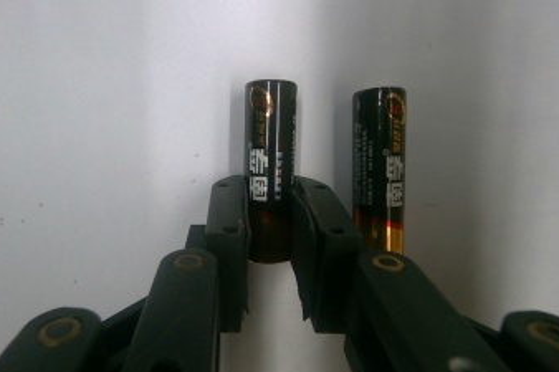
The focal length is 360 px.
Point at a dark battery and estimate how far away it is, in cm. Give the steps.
Position in the image: (377, 103)
Edges: (353, 169), (404, 169)
Size in pixels = 404 - 353 = 51 px
Physical size ≈ 1.3 cm
Distance from the camera = focal length * physical size / size in pixels = 360 * 1.3 / 51 = 9.2 cm
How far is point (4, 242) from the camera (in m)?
0.109
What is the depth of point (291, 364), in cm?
11.7
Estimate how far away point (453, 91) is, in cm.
10.8
